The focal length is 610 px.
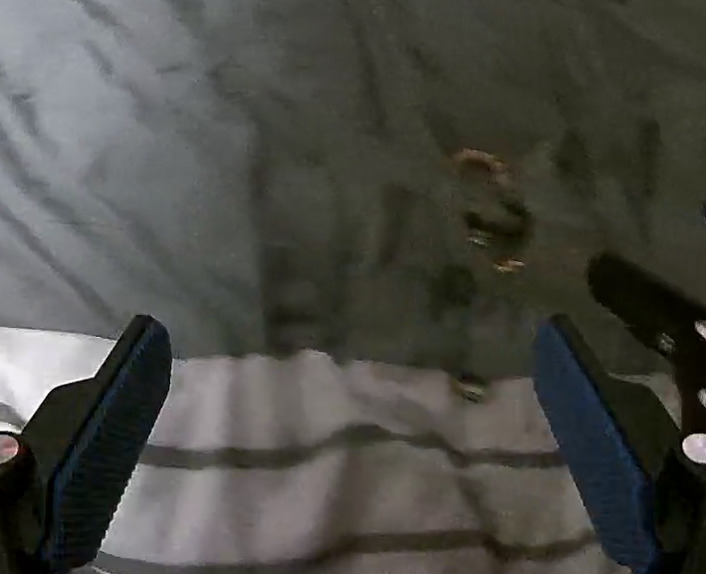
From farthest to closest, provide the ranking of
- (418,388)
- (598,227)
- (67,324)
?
1. (598,227)
2. (418,388)
3. (67,324)

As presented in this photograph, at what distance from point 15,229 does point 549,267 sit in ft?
1.044

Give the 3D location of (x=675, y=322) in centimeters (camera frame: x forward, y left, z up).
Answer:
(15.5, -8.9, -1.3)

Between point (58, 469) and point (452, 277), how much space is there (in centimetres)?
30.9

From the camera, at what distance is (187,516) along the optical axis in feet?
0.821

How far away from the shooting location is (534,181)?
417 mm

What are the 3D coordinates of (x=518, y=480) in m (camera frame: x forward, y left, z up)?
(0.318, -0.089, -0.109)

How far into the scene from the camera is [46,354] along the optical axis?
0.847ft

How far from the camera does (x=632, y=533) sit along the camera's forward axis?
0.250 feet

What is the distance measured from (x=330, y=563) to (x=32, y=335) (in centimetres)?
17.1

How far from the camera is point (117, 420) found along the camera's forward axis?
0.314 ft

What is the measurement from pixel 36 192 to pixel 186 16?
17.0 cm

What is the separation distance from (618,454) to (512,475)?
9.90 inches

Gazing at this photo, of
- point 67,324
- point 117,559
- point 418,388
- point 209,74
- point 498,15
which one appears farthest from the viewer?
point 498,15

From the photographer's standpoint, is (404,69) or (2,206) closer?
(2,206)

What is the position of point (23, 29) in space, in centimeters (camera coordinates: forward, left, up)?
(34.1, 22.3, 16.2)

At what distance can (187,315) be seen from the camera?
0.955 feet

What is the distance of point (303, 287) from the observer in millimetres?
326

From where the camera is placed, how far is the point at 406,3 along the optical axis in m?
0.458

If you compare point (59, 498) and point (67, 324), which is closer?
point (59, 498)

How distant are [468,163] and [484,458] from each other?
202 mm

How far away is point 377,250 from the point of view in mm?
357

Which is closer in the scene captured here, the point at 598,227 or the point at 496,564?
the point at 496,564
